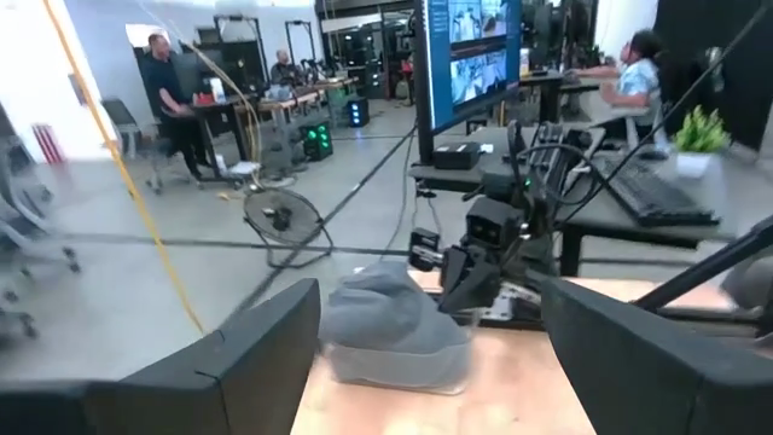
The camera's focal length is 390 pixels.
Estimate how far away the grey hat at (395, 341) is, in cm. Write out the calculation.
Real span ≈ 20.4 cm
Opposite edges: (390, 387), (405, 263)
Span in the image = √((405 − 390)² + (387 − 263)²) = 125 px
Depth = focal length × real span / span in the image = 390 × 20.4 / 125 = 63.6 cm
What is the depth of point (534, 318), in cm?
69.9
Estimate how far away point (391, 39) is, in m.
5.735
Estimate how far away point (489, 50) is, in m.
1.224
